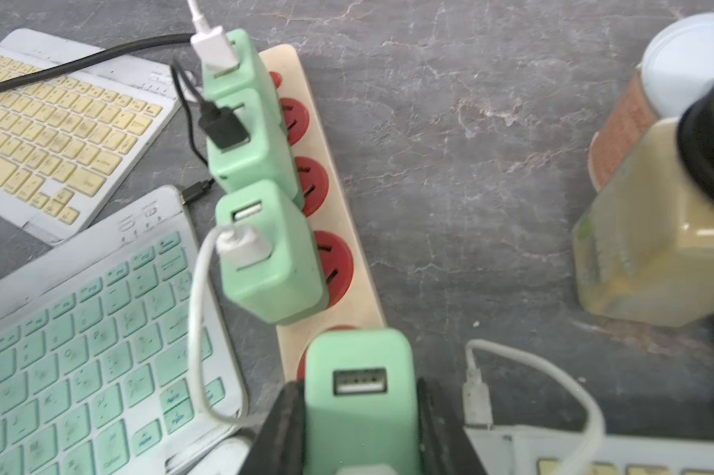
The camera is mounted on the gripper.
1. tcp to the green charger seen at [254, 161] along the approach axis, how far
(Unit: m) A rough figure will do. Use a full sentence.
The fingertips would draw level with the green charger seen at [254, 161] after a forward move of 0.07 metres.
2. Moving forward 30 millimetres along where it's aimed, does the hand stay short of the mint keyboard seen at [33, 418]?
Yep.
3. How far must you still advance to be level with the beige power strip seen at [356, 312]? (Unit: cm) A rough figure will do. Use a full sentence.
The remaining forward travel before the fingers are even with the beige power strip seen at [356, 312] is 6 centimetres.
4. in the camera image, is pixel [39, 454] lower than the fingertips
Yep.
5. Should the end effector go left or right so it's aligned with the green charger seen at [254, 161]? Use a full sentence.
Horizontally, the green charger seen at [254, 161] is offset from the gripper to the left.
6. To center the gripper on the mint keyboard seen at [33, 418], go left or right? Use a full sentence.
To center on the mint keyboard seen at [33, 418], the arm must translate left.
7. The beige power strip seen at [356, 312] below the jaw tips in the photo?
Nope.
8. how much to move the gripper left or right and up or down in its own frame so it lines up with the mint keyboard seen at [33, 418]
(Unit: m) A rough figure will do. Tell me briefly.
Go 0.17 metres left and 0.09 metres down.
